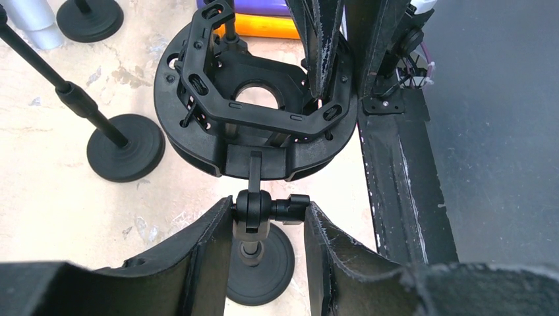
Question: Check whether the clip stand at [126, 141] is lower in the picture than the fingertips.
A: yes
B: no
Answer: B

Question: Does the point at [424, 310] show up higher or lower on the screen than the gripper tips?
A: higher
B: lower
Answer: B

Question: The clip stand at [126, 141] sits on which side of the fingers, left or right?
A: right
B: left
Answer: B

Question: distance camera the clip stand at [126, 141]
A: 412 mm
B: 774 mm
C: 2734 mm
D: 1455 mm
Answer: A

